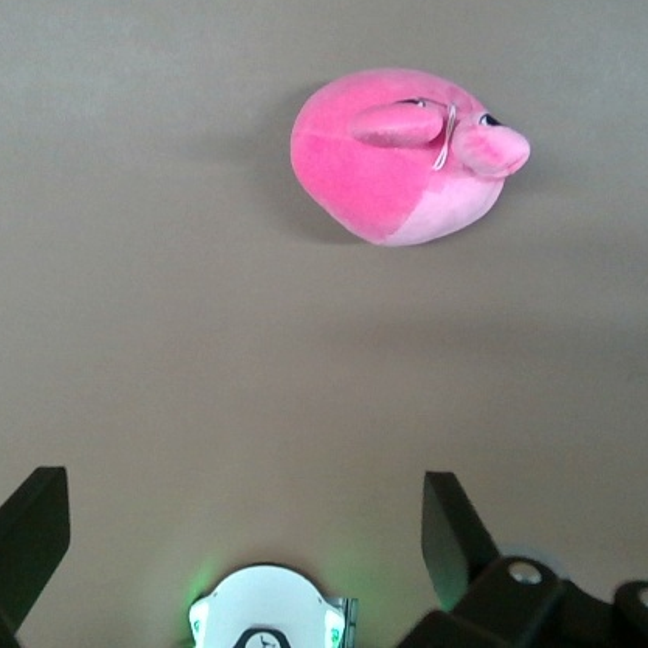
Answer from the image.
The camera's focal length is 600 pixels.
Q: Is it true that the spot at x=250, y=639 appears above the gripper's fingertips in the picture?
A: no
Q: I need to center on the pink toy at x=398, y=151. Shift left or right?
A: right
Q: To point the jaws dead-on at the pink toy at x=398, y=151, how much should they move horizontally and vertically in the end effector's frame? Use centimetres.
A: right: 9.4; up: 13.3
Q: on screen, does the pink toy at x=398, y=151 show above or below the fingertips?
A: above
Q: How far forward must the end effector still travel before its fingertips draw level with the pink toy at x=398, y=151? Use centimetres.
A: 29.2
